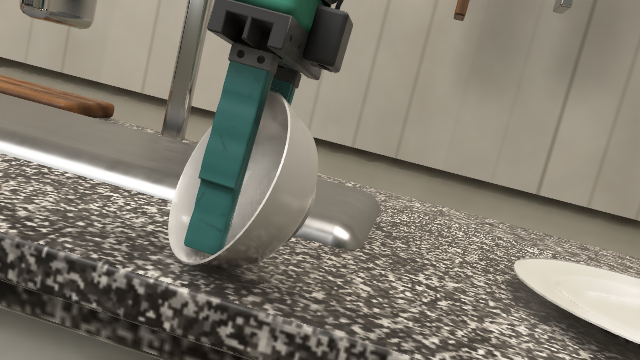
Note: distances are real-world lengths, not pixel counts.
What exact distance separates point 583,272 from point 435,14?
2.588 feet

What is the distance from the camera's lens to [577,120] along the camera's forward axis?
1.239 meters

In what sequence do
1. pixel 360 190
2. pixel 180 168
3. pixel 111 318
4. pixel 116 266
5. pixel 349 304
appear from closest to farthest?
pixel 116 266
pixel 111 318
pixel 349 304
pixel 180 168
pixel 360 190

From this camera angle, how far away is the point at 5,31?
144.4 cm

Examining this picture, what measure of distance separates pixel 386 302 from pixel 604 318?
7.97 inches

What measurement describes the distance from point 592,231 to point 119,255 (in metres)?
1.156

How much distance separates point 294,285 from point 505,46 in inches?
38.80

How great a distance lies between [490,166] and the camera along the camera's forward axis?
4.196 feet

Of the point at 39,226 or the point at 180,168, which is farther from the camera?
the point at 180,168

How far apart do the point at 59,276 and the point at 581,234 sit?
117.4cm

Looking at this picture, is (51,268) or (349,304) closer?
(51,268)

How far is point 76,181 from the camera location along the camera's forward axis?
21.55 inches

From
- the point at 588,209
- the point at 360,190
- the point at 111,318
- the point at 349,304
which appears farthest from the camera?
the point at 588,209

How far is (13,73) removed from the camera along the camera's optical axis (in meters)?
1.485

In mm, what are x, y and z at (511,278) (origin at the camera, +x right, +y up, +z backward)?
(181, -93, -579)

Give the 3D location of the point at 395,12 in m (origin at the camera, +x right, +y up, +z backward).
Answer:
(0.158, 0.350, -1.279)

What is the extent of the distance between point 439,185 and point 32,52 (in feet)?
3.249

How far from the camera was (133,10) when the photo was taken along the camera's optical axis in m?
1.382

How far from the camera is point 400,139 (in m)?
1.306

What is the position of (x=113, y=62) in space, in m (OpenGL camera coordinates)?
(-0.473, 0.269, -1.404)

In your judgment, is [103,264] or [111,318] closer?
[103,264]

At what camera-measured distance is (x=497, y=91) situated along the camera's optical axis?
49.61 inches

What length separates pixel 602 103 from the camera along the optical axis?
1.227 m
